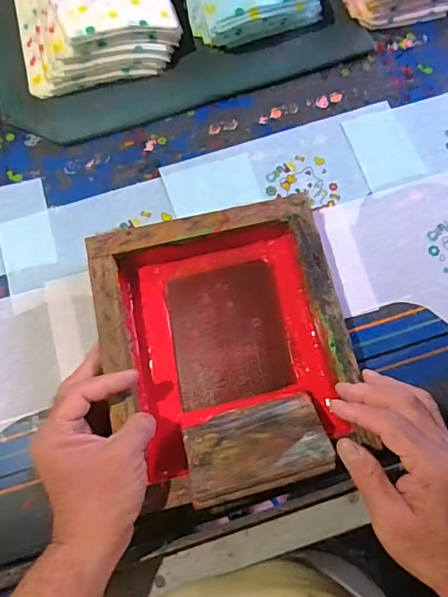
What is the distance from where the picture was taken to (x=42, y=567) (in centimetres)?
34.1

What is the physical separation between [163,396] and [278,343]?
4.95 inches

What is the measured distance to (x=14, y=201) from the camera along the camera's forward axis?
1.770 feet

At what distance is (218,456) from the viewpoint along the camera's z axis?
394 mm

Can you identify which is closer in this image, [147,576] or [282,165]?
[147,576]

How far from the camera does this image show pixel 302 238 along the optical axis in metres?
0.461

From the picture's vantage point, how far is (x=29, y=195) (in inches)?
21.35

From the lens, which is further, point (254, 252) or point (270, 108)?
point (270, 108)

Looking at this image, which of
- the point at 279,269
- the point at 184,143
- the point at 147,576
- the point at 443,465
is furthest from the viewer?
the point at 184,143

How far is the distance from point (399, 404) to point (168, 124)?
15.96 inches

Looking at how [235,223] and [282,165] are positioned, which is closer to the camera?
[235,223]

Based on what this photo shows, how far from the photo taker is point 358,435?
0.409 metres

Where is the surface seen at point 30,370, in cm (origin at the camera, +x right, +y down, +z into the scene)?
(-19.0, 7.0, 48.1)

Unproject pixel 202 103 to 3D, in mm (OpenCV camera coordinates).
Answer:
(-25, -236, 567)

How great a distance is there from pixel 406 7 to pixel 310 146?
0.240 meters

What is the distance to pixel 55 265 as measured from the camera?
1.682 feet

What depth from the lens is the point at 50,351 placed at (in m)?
0.486

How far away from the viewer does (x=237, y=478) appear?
0.371 metres

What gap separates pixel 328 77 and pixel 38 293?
1.399 feet

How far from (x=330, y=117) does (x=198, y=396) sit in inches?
14.33

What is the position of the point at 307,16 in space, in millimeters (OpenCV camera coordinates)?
(101, -339, 553)

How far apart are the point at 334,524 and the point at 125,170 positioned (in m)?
0.430

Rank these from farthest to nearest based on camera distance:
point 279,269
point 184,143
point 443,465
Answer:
point 184,143
point 279,269
point 443,465
